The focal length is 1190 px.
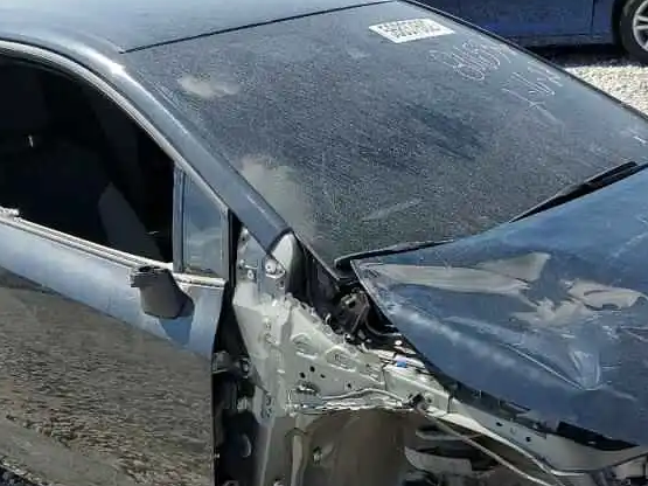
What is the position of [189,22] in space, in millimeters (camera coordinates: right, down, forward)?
(-403, -655, 3637)

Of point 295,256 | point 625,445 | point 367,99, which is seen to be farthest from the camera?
point 367,99

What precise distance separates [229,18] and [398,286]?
135 cm

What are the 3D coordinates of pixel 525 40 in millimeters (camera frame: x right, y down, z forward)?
(1717, -1712, 10346)

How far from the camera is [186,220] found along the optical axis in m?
3.06

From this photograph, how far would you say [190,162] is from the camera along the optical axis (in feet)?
10.0

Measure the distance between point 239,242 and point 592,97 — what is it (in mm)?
1581

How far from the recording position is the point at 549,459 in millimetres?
2413

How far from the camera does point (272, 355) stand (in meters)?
2.82

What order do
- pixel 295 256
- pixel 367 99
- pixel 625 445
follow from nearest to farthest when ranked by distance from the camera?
pixel 625 445, pixel 295 256, pixel 367 99

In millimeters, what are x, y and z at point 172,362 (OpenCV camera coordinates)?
(-383, 302, 2988)

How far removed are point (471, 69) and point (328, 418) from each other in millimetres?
1488

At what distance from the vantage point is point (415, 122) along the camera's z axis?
134 inches

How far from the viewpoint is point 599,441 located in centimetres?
241

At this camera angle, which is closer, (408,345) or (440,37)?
(408,345)

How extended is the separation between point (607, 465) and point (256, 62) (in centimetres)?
164

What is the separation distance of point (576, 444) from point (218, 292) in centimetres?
98

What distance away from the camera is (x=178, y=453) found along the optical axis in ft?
10.0

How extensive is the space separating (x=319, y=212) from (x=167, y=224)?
0.82 metres

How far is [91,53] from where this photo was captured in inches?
133

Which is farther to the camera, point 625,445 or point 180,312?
point 180,312

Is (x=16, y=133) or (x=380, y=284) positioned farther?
(x=16, y=133)

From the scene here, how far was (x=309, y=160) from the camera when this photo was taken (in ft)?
10.3
